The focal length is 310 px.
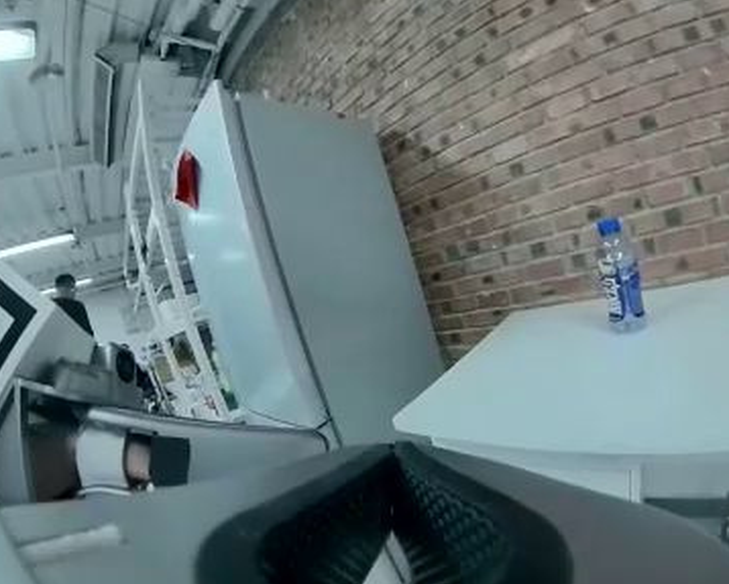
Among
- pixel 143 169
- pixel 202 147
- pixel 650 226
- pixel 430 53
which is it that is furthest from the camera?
pixel 143 169

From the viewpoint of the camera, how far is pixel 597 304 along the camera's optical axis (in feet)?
2.169

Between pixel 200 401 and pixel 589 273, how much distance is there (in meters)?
1.648

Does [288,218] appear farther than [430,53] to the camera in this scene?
No

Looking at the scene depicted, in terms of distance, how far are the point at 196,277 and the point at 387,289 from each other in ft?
2.052

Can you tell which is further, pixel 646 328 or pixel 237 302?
pixel 237 302

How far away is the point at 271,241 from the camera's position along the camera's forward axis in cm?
68.7

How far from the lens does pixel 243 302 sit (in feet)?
2.451

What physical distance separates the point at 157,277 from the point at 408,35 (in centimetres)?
183.1

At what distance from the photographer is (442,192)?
3.148ft

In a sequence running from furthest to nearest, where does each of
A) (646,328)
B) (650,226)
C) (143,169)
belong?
(143,169) → (650,226) → (646,328)

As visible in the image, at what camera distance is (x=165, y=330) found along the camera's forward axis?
1477 mm

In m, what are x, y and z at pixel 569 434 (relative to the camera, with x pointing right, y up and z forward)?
(0.231, -0.165, 0.290)

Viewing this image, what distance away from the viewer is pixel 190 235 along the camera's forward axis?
36.10 inches

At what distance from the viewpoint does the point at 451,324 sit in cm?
105.6

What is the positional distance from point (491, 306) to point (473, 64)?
0.755 m

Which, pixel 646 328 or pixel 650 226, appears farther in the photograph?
pixel 650 226

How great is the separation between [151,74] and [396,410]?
2221 mm

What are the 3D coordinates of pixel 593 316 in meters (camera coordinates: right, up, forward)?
(0.518, -0.055, 0.593)

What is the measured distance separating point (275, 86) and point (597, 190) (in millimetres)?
1553

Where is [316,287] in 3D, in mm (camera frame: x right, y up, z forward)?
(-116, 10, 746)

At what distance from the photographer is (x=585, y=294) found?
2.355 feet

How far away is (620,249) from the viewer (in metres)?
0.434
